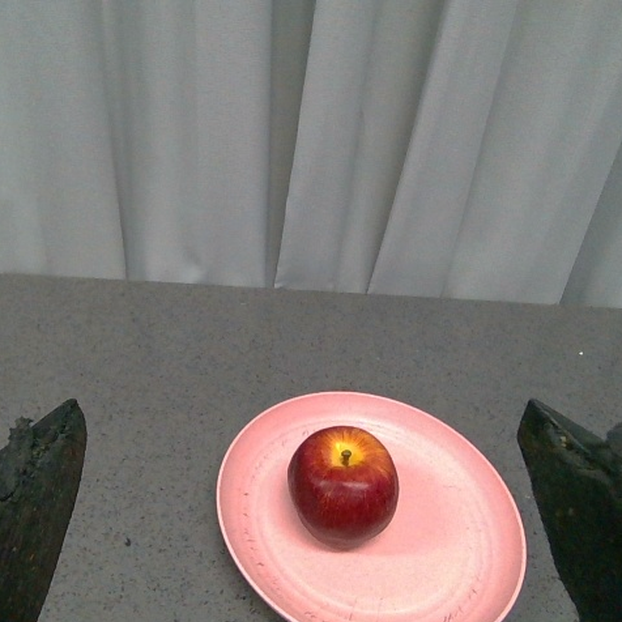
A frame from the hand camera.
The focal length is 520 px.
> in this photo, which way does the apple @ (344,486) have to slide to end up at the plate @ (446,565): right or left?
Right
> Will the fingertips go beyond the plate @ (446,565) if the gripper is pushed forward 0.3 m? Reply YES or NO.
YES
